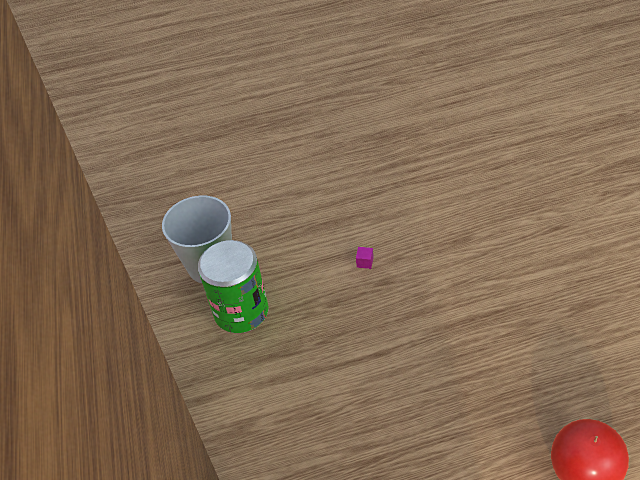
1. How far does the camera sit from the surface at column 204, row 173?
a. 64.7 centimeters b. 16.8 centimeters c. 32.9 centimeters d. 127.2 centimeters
d.
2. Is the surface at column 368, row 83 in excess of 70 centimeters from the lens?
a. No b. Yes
b.
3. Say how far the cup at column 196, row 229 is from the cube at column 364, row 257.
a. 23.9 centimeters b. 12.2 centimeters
a.
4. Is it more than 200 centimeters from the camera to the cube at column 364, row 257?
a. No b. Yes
a.
